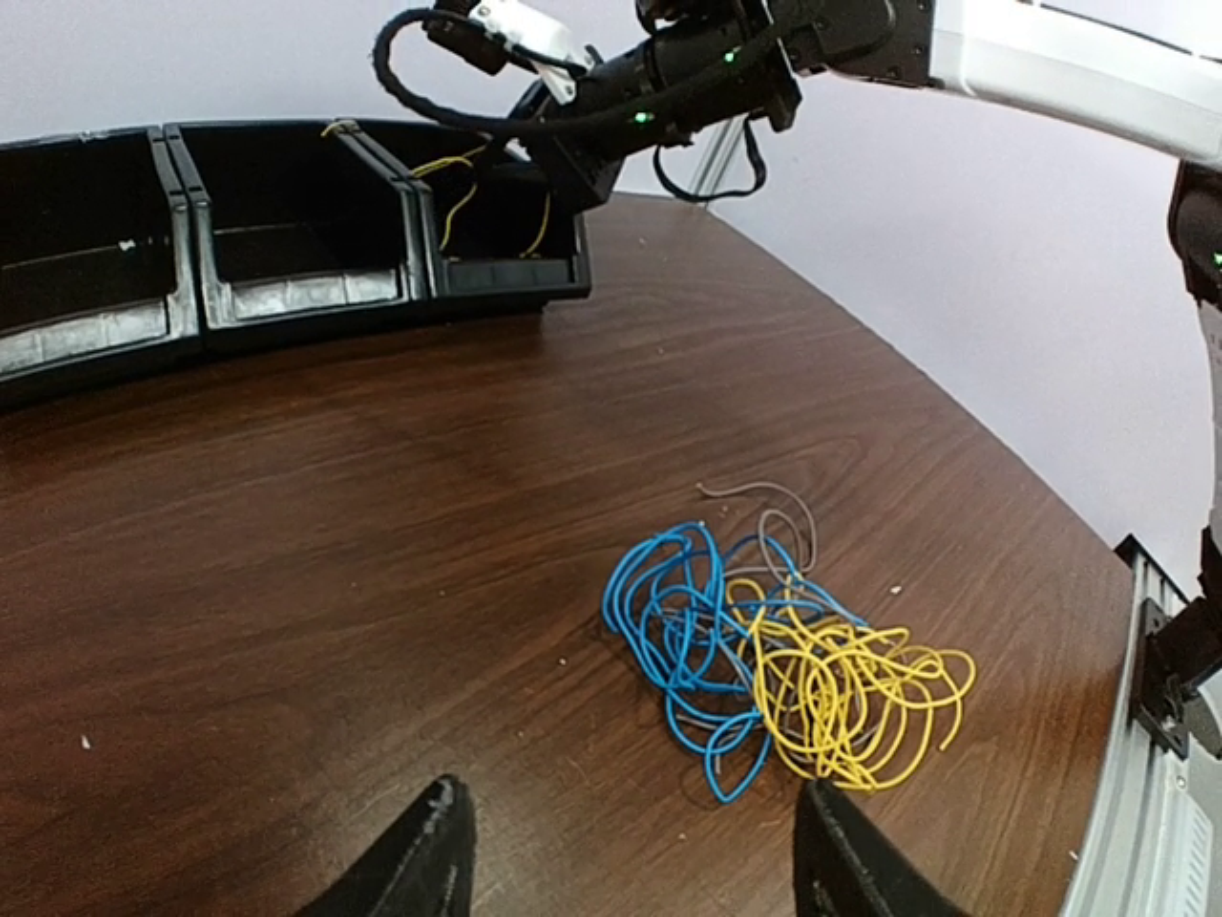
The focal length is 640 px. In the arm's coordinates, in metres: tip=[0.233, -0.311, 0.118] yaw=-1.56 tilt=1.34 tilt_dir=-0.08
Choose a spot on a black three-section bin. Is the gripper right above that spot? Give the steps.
Black three-section bin: pixel (134, 285)
Spot straight below the gripper: below the image
Error right in the image ≈ -0.273 m
Error up in the image ≈ 0.249 m
Image right, in the arm's axes = (cos(yaw), sin(yaw)) = (cos(-1.56), sin(-1.56)) = (0.011, -1.000)
Image up, in the arm's axes = (-sin(yaw), cos(yaw)) = (1.000, 0.011)
Move = error right · image right + error up · image up = -0.273 · (0.011, -1.000) + 0.249 · (1.000, 0.011) = (0.246, 0.276) m
Target = tip + move = (0.233, -0.311) + (0.246, 0.276) = (0.479, -0.035) m
Length of the move = √(0.246² + 0.276²) = 0.370 m
Lined up (within 0.02 m)? 0.370 ≥ 0.02, so no
